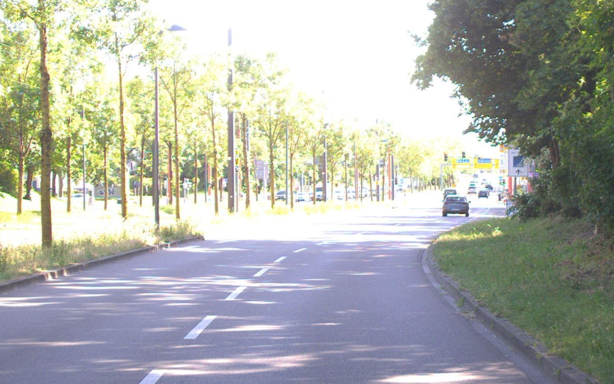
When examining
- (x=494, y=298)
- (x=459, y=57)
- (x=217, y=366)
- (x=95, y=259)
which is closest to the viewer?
(x=217, y=366)

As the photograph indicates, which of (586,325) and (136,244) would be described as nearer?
(586,325)

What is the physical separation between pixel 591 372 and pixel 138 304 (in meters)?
9.67

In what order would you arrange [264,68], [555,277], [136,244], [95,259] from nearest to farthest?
[555,277]
[95,259]
[136,244]
[264,68]

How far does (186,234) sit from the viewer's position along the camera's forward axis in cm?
4441

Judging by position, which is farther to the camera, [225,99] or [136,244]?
[225,99]

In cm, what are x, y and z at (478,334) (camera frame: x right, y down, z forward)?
(190, 157, 1734)

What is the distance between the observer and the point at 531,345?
15132mm

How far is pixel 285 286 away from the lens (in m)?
25.6

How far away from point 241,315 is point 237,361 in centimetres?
527

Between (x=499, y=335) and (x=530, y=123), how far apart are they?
74.3 ft

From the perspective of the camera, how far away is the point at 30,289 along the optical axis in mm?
23257

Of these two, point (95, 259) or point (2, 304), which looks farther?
point (95, 259)

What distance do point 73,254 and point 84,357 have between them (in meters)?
15.2

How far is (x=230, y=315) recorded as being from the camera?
19.4 m

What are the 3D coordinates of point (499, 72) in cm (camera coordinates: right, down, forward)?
(498, -307, 4067)

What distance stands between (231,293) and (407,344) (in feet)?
25.2

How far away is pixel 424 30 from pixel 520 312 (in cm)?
3504

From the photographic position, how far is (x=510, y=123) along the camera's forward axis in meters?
39.6

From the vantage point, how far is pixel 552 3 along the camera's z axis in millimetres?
34041

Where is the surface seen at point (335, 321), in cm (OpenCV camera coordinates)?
(34, 155, 1883)

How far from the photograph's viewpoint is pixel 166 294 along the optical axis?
23.0m

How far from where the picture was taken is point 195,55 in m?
51.2
